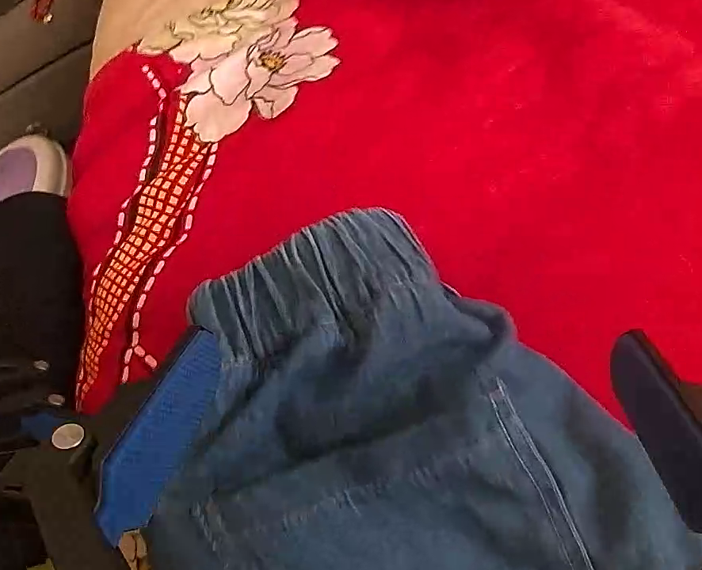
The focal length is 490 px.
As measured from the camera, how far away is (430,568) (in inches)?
5.38

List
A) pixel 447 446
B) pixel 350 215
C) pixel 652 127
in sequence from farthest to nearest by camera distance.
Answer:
pixel 652 127 → pixel 350 215 → pixel 447 446

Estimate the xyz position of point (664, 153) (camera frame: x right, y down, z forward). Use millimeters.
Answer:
(146, -57, 188)

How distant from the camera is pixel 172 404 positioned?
99 millimetres

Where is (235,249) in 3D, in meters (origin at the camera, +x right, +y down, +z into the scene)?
(-0.051, -0.014, 0.211)

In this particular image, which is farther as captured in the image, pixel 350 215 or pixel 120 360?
pixel 120 360

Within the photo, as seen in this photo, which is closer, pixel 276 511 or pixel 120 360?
pixel 276 511

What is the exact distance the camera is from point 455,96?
0.226 meters

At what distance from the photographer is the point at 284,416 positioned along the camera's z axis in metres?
0.137

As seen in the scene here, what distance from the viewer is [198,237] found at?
8.57 inches

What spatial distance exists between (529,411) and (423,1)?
0.245 m

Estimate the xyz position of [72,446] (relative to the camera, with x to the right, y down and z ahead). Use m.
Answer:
(-0.051, 0.031, 0.075)

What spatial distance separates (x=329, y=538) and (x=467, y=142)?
175 millimetres

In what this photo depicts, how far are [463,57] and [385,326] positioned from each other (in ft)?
0.577

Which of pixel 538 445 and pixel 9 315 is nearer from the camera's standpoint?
pixel 538 445

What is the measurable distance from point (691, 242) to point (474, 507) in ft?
0.460

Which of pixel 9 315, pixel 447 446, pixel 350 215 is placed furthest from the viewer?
pixel 9 315

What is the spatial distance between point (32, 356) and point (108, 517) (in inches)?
7.90

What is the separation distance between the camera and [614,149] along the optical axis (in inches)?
7.72

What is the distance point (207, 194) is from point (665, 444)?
0.693 ft

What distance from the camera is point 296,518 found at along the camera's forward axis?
140 millimetres

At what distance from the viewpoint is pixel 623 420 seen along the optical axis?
0.151m

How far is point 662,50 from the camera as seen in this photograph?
209mm
